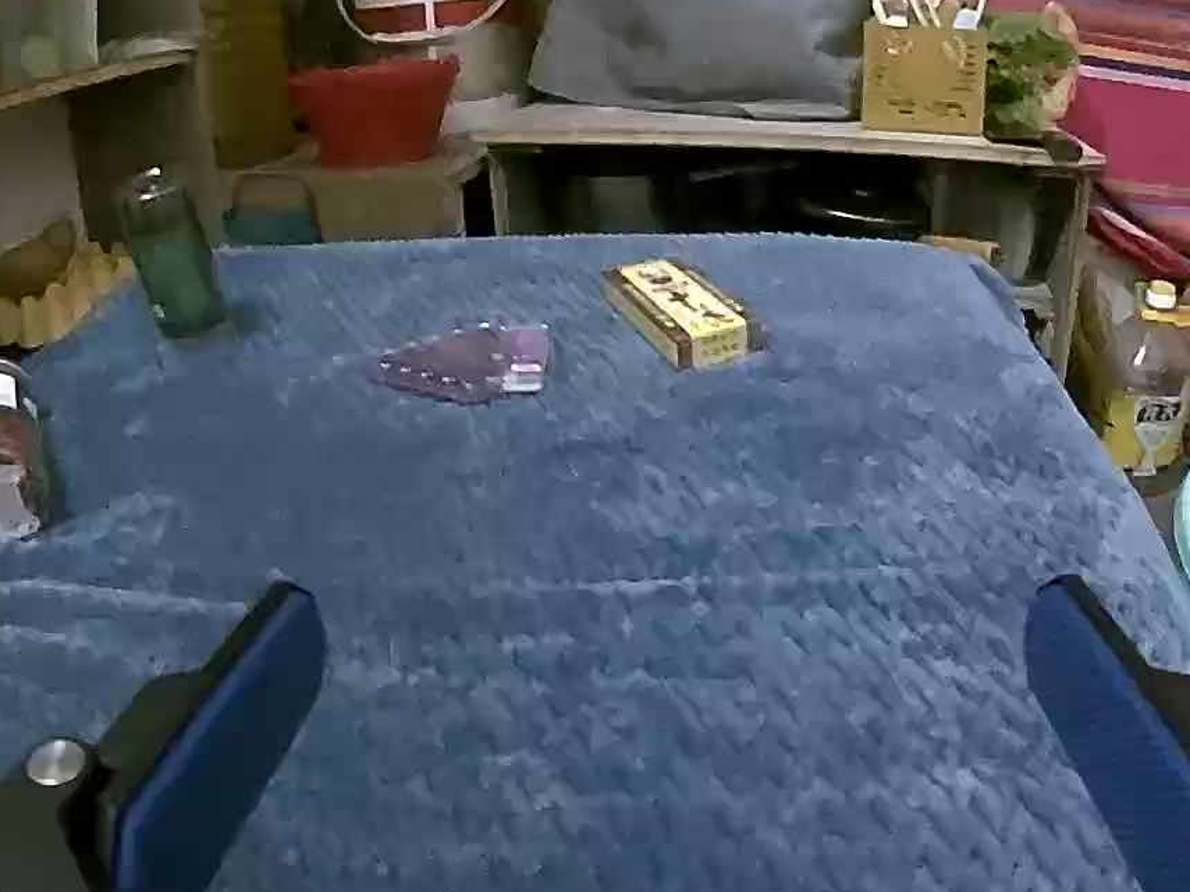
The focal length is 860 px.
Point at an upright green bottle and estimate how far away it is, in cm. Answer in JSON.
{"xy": [170, 255], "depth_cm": 51.2}
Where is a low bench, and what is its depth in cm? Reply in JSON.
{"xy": [780, 144], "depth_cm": 97.2}
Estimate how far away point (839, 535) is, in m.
0.350
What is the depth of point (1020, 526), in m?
0.344
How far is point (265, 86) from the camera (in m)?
1.119
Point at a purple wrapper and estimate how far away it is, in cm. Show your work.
Pixel: (469, 362)
Opposite edges: (380, 380), (551, 352)
Span in the image = √((551 - 380)² + (380 - 352)²) = 173 px
Real span ≈ 10.7 cm
Depth = focal length · real span / span in the image = 860 · 10.7 / 173 = 53.2 cm
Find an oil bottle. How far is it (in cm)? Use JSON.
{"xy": [1155, 380], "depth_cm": 117.2}
